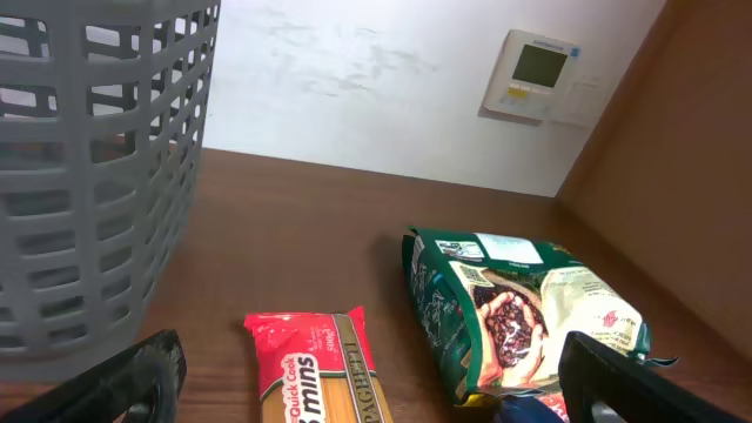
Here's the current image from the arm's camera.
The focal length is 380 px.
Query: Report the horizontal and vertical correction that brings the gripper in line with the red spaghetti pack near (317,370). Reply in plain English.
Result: The move is 3.6 cm to the left and 12.6 cm down.
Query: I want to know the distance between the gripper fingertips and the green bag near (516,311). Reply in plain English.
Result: 23.5 cm away.
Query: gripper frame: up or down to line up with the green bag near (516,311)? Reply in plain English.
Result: For pointing at the green bag near (516,311), the required vertical shift in the end effector's frame is down.
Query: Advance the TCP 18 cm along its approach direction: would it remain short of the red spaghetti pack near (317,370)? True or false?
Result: false
